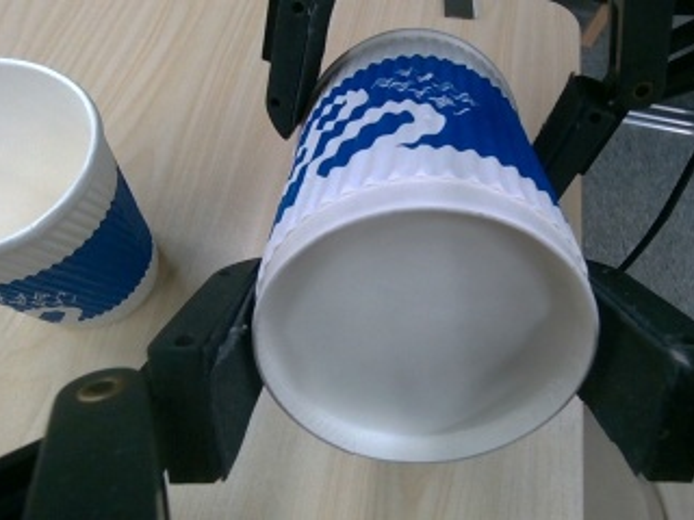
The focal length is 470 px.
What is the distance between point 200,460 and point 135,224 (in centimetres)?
14.2

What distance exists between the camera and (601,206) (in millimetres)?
1013

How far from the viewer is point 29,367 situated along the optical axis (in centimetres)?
21.0

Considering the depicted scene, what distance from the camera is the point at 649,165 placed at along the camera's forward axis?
1.066 metres

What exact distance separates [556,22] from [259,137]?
0.730 feet

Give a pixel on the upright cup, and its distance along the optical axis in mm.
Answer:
[7, 204], 205 mm

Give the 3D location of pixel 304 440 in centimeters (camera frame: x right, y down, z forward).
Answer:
(-1.8, 7.6, 19.9)

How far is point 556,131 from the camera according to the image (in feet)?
0.375

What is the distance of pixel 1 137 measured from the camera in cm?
18.5

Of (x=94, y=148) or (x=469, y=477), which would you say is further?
(x=469, y=477)

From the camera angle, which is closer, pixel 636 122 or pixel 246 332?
pixel 246 332

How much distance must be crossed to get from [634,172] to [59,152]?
117.6cm

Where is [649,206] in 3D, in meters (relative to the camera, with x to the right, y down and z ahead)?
(0.680, -0.119, 1.018)

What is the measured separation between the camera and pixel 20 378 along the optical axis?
207mm

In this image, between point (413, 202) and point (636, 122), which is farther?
point (636, 122)

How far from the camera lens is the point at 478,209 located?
63 millimetres

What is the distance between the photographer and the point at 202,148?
263 millimetres

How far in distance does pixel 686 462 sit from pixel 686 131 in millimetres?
1363
